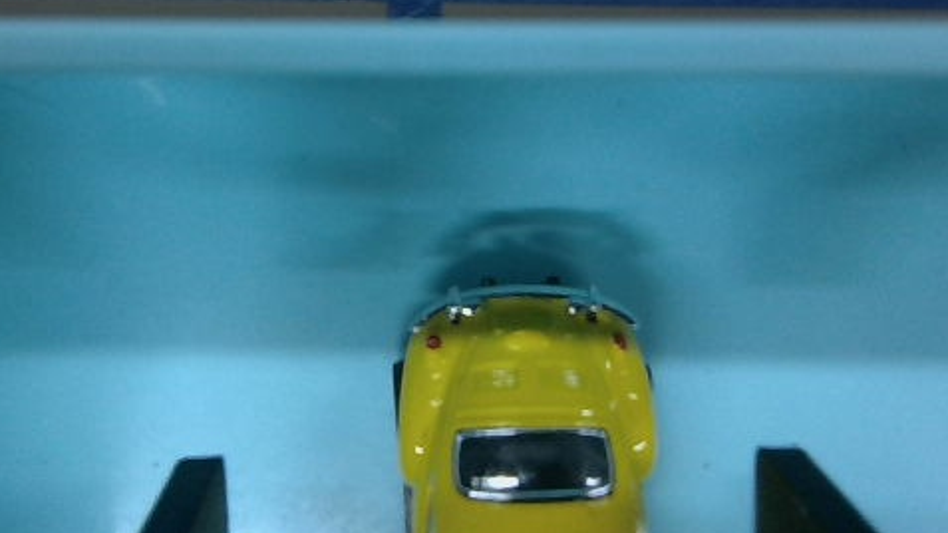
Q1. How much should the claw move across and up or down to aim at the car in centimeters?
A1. right by 0.6 centimeters, then up by 1.8 centimeters

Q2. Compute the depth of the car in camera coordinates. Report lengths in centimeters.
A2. 15.5 centimeters

